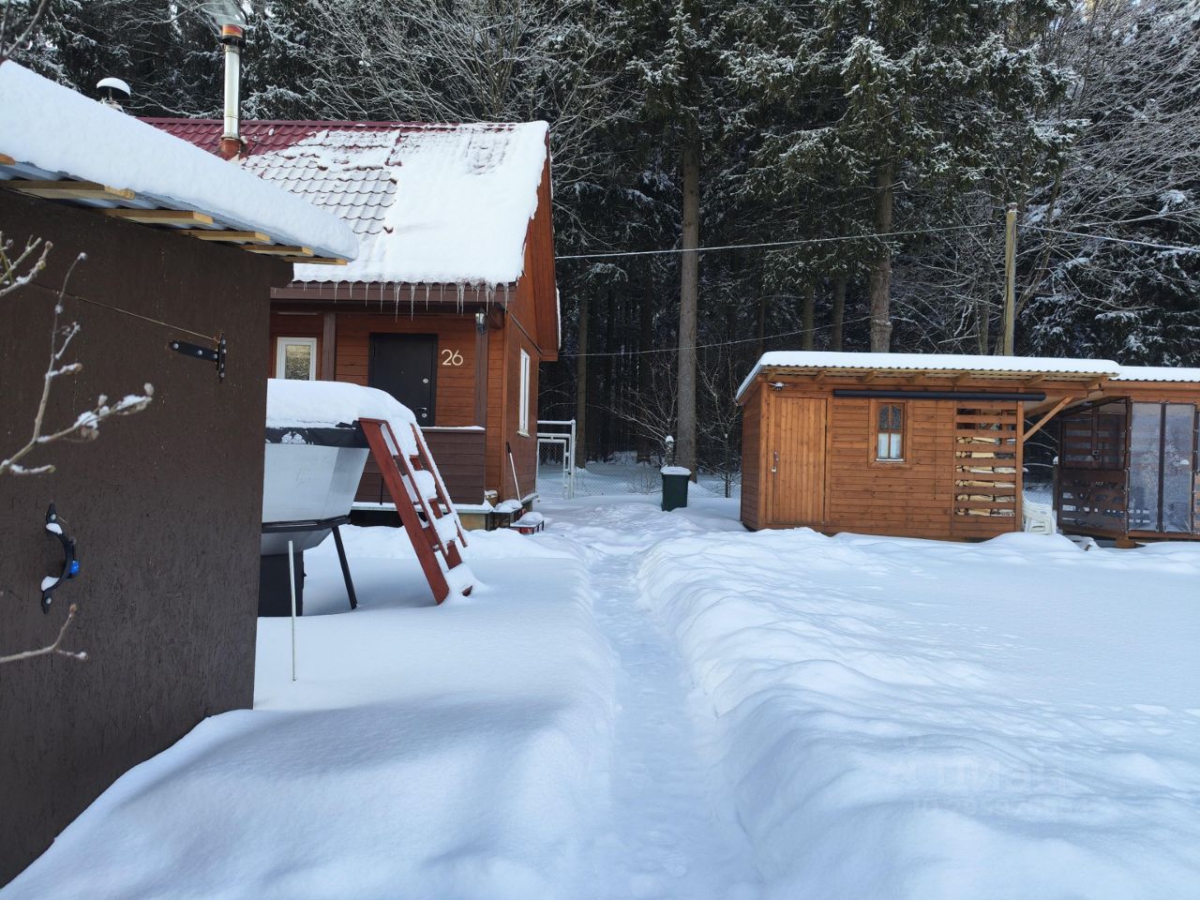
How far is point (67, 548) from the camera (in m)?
2.449
